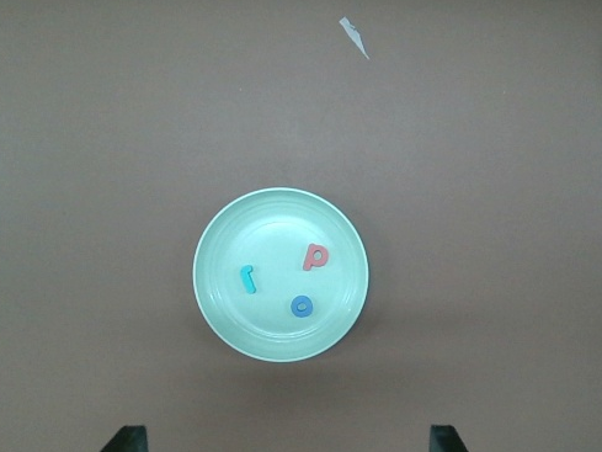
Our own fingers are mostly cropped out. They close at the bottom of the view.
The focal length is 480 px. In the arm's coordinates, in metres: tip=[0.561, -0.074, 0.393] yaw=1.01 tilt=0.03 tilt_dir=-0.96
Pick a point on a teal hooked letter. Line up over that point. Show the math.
Teal hooked letter: at (249, 278)
Where the gripper would land: (315, 270)
Error right in the image ≈ -0.077 m
Error up in the image ≈ -0.008 m
Image right, in the arm's axes = (cos(yaw), sin(yaw)) = (cos(1.01), sin(1.01)) = (0.532, 0.847)
Image up, in the arm's axes = (-sin(yaw), cos(yaw)) = (-0.847, 0.532)
Move = error right × image right + error up × image up = -0.077 × (0.532, 0.847) + (-0.008) × (-0.847, 0.532) = (-0.034, -0.069) m
Goal = tip + move = (0.561, -0.074) + (-0.034, -0.069) = (0.527, -0.143) m
Distance to move = √((-0.034)² + (-0.069)²) = 0.077 m
Lined up already (within 0.02 m)? 0.077 ≥ 0.02, so no
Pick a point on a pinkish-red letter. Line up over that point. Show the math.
Pinkish-red letter: at (317, 256)
Where the gripper would land: (315, 270)
Error right in the image ≈ 0.002 m
Error up in the image ≈ 0.015 m
Image right, in the arm's axes = (cos(yaw), sin(yaw)) = (cos(1.01), sin(1.01)) = (0.532, 0.847)
Image up, in the arm's axes = (-sin(yaw), cos(yaw)) = (-0.847, 0.532)
Move = error right × image right + error up × image up = 0.002 × (0.532, 0.847) + 0.015 × (-0.847, 0.532) = (-0.012, 0.010) m
Goal = tip + move = (0.561, -0.074) + (-0.012, 0.010) = (0.549, -0.064) m
Distance to move = √((-0.012)² + 0.010²) = 0.016 m
Lined up already (within 0.02 m)? 0.016 < 0.02, so yes
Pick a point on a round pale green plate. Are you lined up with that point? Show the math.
Round pale green plate: at (213, 312)
Where the gripper would land: (315, 270)
Error right in the image ≈ -0.117 m
Error up in the image ≈ -0.044 m
Image right, in the arm's axes = (cos(yaw), sin(yaw)) = (cos(1.01), sin(1.01)) = (0.532, 0.847)
Image up, in the arm's axes = (-sin(yaw), cos(yaw)) = (-0.847, 0.532)
Move = error right × image right + error up × image up = -0.117 × (0.532, 0.847) + (-0.044) × (-0.847, 0.532) = (-0.025, -0.123) m
Goal = tip + move = (0.561, -0.074) + (-0.025, -0.123) = (0.536, -0.197) m
Distance to move = √((-0.025)² + (-0.123)²) = 0.126 m
Lined up (within 0.02 m)? 0.126 ≥ 0.02, so no
